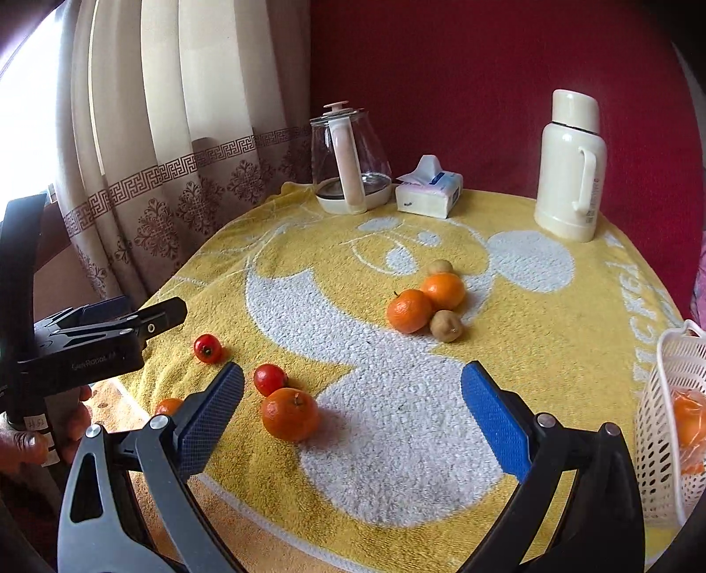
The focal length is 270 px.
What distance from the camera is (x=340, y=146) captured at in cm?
35.8

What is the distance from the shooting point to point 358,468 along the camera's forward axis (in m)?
0.146

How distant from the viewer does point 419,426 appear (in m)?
0.168

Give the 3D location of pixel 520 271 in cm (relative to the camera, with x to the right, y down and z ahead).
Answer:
(20.6, -2.1, 28.2)

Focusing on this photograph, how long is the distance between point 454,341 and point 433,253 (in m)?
0.140

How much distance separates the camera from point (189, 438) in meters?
0.063

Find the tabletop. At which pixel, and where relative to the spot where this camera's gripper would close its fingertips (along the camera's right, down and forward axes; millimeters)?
[550,308], offset (210, -16, 98)

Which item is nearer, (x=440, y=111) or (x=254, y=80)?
(x=254, y=80)

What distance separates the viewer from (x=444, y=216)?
414 millimetres

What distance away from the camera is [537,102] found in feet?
1.876

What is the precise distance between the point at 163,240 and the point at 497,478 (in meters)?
0.669

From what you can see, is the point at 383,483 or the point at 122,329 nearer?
the point at 122,329

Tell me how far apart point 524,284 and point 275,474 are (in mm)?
305

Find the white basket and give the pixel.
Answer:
(670, 418)

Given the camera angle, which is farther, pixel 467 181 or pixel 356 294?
pixel 467 181

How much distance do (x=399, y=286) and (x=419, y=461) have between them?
0.620 feet

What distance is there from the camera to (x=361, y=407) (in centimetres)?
18.7

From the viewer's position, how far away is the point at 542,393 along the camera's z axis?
161 mm

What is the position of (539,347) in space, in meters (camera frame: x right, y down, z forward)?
(0.169, 0.053, 0.195)
